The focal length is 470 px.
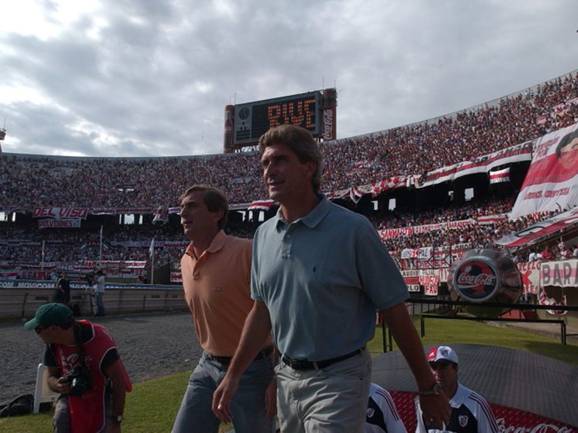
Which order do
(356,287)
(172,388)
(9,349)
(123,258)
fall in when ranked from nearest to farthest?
1. (356,287)
2. (172,388)
3. (9,349)
4. (123,258)

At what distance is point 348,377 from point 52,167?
56365 mm

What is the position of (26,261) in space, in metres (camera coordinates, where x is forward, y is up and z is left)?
(43.00, -4.08, 23.94)

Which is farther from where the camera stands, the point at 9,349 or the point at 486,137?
the point at 486,137

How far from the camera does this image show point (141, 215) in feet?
160

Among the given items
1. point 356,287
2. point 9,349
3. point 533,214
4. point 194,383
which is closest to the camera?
point 356,287

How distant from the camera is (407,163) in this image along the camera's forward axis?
33531mm

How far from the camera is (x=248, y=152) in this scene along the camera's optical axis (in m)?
49.6

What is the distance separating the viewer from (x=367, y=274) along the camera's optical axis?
1.88m

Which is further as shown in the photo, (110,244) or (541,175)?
(110,244)

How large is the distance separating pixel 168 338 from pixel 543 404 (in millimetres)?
9944

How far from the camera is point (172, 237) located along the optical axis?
46.2 m

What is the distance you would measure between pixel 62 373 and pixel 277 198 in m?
2.23

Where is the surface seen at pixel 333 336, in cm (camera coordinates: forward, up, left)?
(190, -48, -18)

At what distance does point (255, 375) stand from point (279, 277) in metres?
0.83

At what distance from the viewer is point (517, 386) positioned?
3168mm

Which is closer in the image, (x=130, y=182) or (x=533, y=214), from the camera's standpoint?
(x=533, y=214)

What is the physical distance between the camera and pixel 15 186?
48562mm

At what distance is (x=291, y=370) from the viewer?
2.02 meters

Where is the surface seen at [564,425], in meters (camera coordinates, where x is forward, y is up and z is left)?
(2.67, -1.18, -1.56)

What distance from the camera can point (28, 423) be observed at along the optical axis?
4.98 metres

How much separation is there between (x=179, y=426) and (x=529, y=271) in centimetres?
1249

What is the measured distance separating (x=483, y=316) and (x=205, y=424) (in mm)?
4206
